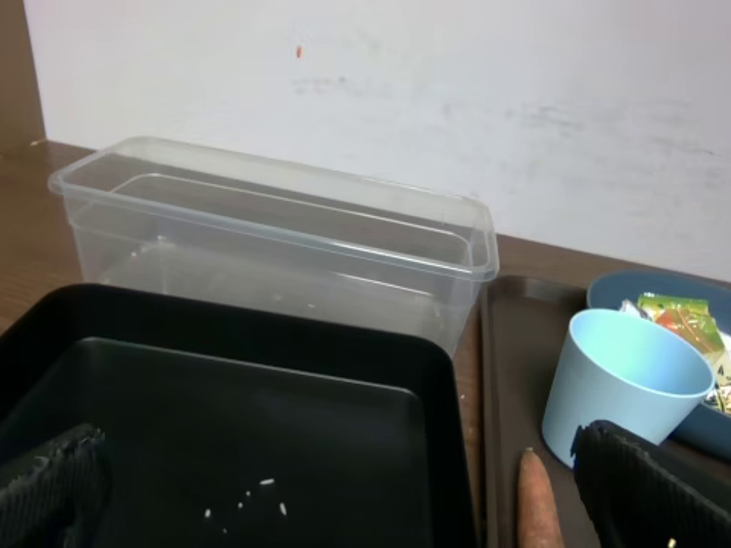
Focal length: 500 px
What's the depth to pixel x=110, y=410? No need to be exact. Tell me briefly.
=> Approximately 29 centimetres.
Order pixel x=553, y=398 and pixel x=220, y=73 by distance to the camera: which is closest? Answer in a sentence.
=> Pixel x=553, y=398 is closer to the camera.
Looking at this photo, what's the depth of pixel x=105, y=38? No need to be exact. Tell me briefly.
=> 59 centimetres, roughly.
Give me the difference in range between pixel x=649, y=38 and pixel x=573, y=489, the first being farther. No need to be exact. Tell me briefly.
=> 20 centimetres more distance.
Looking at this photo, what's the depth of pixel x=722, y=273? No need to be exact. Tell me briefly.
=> Close to 60 centimetres.
